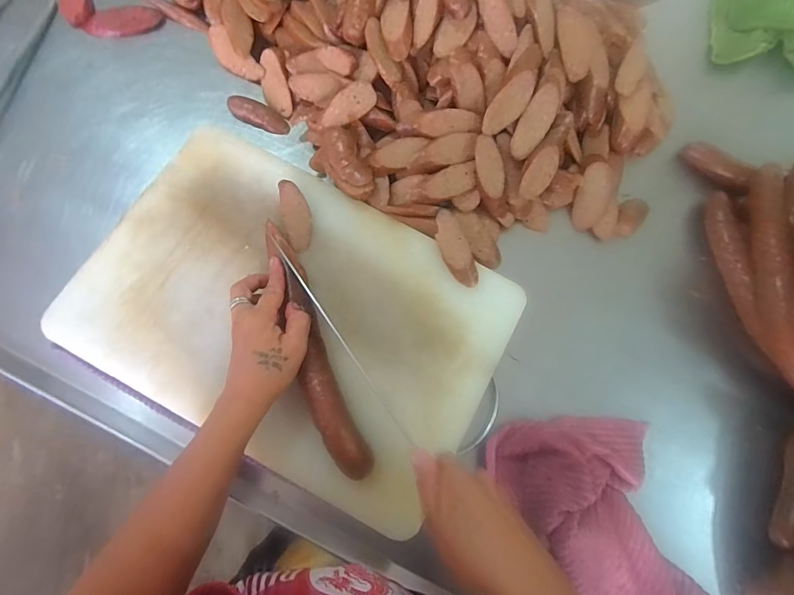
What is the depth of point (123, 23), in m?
0.544
